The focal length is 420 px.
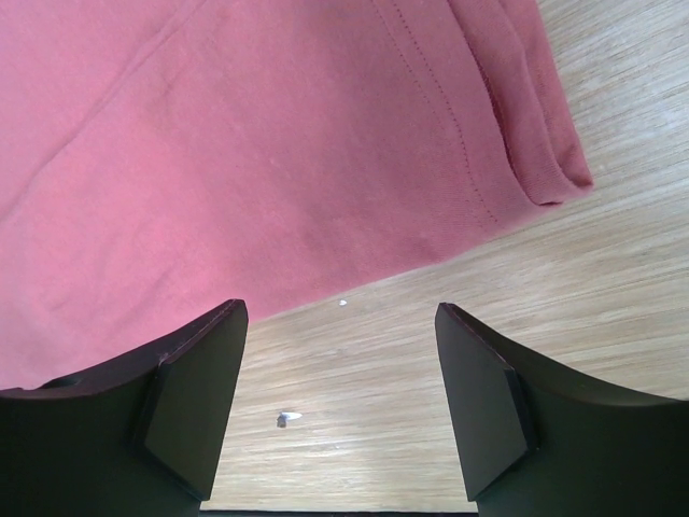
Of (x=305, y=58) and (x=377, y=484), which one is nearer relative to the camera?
(x=305, y=58)

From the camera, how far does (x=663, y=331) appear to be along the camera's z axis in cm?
16.6

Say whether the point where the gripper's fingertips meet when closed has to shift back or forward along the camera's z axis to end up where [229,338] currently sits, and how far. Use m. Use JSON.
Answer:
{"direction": "back", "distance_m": 0.020}

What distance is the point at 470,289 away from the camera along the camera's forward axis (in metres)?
0.186

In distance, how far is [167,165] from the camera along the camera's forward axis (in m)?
0.209

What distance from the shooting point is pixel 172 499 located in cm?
8.9

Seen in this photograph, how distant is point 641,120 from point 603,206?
3.1cm

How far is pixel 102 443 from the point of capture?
6.3cm

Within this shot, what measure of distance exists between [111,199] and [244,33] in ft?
0.412

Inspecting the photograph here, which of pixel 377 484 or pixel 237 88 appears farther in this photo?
pixel 377 484

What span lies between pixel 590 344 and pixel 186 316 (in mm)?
217

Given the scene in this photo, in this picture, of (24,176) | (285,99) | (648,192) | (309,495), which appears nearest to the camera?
(648,192)

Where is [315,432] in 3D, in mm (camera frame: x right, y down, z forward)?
(-19, 112, 270)

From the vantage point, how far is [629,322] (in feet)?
0.555

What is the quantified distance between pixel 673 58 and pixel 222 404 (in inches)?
6.72

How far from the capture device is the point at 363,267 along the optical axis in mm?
198

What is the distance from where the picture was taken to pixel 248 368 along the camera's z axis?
10.30 inches

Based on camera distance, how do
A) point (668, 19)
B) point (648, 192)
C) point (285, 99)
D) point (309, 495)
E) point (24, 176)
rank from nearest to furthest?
1. point (668, 19)
2. point (648, 192)
3. point (285, 99)
4. point (24, 176)
5. point (309, 495)

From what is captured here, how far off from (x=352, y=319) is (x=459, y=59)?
0.127 meters

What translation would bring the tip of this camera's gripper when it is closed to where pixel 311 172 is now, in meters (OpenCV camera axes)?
(-0.012, -0.055, 0.035)

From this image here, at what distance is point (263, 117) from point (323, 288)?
85 mm

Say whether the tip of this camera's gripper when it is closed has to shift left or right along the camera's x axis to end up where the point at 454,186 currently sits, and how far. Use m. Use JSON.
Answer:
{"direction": "right", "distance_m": 0.046}

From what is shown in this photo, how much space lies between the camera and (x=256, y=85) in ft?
0.571

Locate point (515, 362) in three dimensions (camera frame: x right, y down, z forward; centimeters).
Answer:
(3.6, 2.2, 8.9)

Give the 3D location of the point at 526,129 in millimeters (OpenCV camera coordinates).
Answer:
(64, -45, 148)

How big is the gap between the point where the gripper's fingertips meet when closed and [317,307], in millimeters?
72
